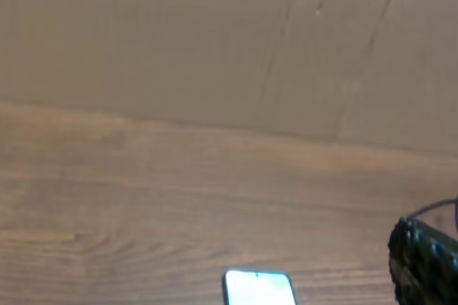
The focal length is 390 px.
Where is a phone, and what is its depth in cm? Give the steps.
Pixel: (258, 292)
Edge pixels: (224, 293), (294, 293)
Span in pixels = 294 − 224 = 70 px
True span ≈ 7.7 cm
Depth = focal length × true span ÷ span in pixels = 390 × 7.7 ÷ 70 = 42.9 cm
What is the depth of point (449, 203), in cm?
59.2
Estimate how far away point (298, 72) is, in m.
0.631
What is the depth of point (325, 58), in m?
0.620
